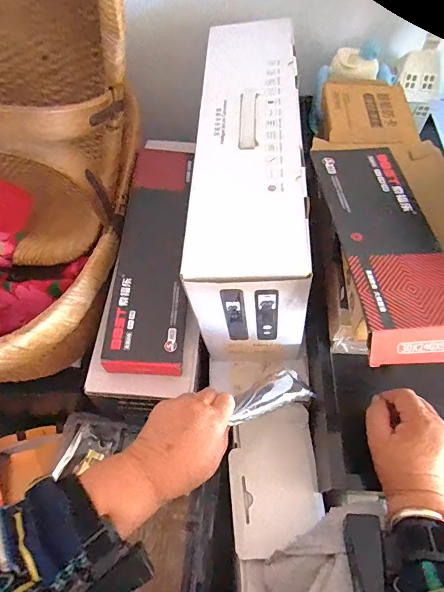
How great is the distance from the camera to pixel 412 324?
0.317 metres

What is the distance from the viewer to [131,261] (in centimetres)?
59.3

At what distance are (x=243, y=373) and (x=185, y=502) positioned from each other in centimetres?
21.1

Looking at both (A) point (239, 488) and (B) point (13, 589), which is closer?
(B) point (13, 589)

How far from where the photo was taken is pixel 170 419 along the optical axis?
0.385 meters

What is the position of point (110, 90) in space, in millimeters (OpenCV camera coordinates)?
(-161, -298, 560)

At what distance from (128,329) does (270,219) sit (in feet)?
0.777

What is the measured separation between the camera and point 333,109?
527 millimetres

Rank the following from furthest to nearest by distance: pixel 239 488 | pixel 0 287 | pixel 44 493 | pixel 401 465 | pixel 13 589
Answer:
pixel 0 287
pixel 239 488
pixel 401 465
pixel 44 493
pixel 13 589

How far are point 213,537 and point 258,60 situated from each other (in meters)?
0.675

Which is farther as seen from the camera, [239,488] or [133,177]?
[133,177]

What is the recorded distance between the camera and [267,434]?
0.519 metres

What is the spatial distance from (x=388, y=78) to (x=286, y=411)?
56.8 cm

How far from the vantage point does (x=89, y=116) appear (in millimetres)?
497

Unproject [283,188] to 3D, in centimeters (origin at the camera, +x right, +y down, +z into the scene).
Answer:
(6.7, -11.8, 42.2)

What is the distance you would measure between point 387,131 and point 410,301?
283 mm

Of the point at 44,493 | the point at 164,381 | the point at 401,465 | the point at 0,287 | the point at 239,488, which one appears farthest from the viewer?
the point at 0,287

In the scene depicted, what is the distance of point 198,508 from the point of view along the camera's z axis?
56.4 cm

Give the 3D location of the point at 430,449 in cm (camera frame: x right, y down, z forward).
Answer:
(20.4, 15.0, 37.8)

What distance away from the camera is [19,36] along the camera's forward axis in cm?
66.9

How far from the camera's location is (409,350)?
0.321 metres

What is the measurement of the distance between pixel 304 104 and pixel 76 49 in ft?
1.389

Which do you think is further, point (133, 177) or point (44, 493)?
point (133, 177)
